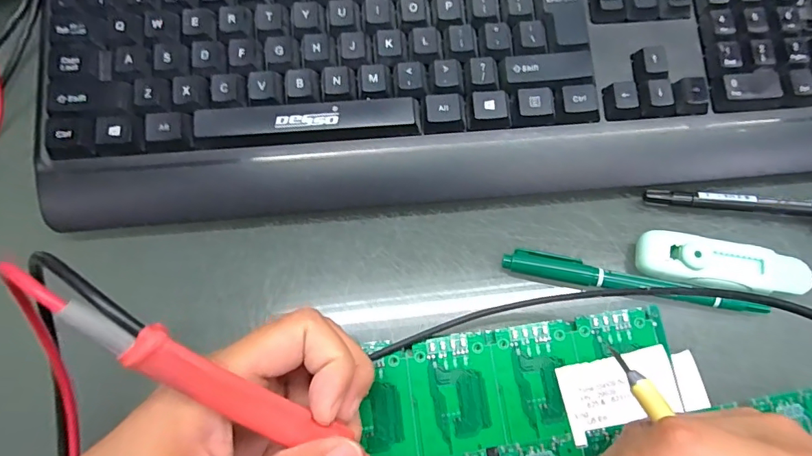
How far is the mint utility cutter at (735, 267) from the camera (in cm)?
24.4
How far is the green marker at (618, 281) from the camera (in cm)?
24.3
